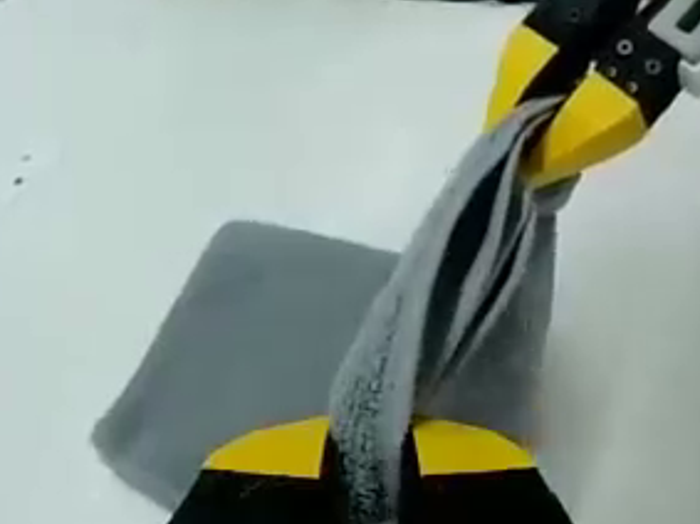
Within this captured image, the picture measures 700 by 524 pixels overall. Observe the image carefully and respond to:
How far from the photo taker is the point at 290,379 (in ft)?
0.931

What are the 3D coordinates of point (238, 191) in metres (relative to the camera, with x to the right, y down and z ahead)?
(-0.083, -0.050, 0.381)

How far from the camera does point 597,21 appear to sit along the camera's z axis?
0.162 m

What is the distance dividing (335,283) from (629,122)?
0.687ft

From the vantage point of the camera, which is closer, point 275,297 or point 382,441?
point 382,441

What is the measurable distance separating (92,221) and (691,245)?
1.449 ft

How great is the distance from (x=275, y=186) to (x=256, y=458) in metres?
0.302

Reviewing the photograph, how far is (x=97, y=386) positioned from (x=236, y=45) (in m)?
0.390

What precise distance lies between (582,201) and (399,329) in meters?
0.281

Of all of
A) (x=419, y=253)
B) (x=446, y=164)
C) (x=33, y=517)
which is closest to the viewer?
(x=419, y=253)

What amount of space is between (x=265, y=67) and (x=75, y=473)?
1.310 ft

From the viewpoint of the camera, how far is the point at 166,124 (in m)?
0.440

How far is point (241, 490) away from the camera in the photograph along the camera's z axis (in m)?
0.084

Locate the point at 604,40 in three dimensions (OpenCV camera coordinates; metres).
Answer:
(0.096, -0.081, 0.169)

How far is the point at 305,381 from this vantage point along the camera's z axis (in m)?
0.282

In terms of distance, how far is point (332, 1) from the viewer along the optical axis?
1.901 ft

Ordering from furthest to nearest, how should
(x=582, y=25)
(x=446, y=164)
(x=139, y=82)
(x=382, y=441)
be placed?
1. (x=139, y=82)
2. (x=446, y=164)
3. (x=582, y=25)
4. (x=382, y=441)

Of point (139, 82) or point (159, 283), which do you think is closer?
point (159, 283)

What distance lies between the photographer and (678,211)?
0.335 m

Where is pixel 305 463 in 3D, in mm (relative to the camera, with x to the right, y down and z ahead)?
(-9, 38, 93)

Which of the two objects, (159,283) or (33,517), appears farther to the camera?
(159,283)

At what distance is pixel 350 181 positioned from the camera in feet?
1.241

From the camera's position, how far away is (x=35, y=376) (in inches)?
11.35
